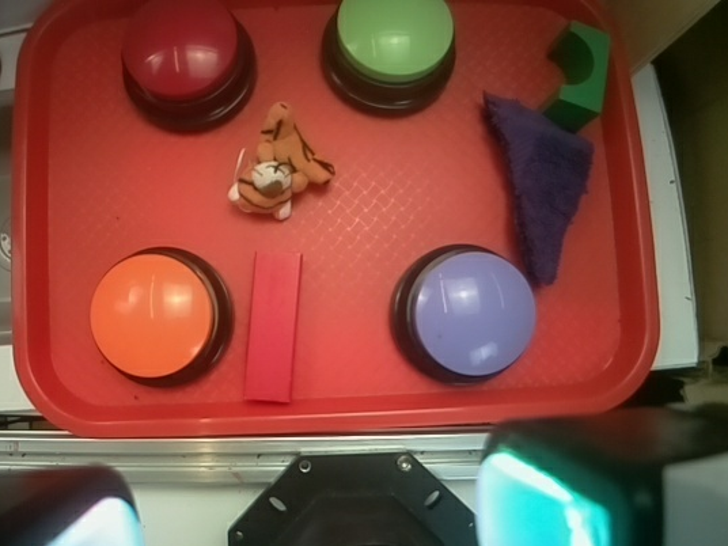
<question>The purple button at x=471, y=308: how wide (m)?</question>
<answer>Roughly 0.08 m.</answer>
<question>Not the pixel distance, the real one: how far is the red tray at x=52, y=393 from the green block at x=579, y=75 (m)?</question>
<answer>Around 0.40 m, point to point.</answer>
